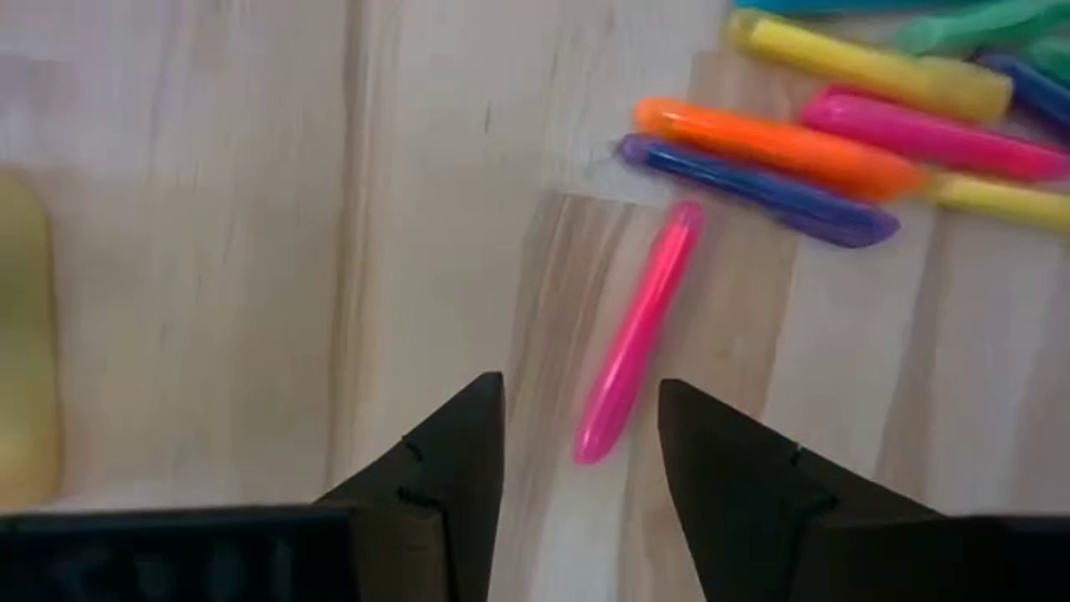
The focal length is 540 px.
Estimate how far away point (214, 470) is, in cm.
17.6
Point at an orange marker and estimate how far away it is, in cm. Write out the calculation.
Position in the image: (860, 169)
Opposite edges: (639, 102), (917, 189)
Size in pixels = sqrt((917 - 639)^2 + (189 - 102)^2) = 291 px
Real size ≈ 9.1 cm
Distance from the camera = focal length * real size / size in pixels = 540 * 9.1 / 291 = 16.9 cm
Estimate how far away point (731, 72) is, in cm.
16.4
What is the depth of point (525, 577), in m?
0.187
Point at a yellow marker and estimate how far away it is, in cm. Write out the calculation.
Position in the image: (948, 86)
Opposite edges: (729, 28), (1008, 103)
Size in pixels = sqrt((1008 - 729)^2 + (103 - 28)^2) = 289 px
Real size ≈ 8.6 cm
Distance from the camera = focal length * real size / size in pixels = 540 * 8.6 / 289 = 16.1 cm
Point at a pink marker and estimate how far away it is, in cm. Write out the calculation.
Position in the image: (614, 392)
Opposite edges: (586, 462), (690, 203)
Size in pixels = sqrt((690 - 586)^2 + (462 - 203)^2) = 279 px
Real size ≈ 8.8 cm
Distance from the camera = focal length * real size / size in pixels = 540 * 8.8 / 279 = 17.0 cm
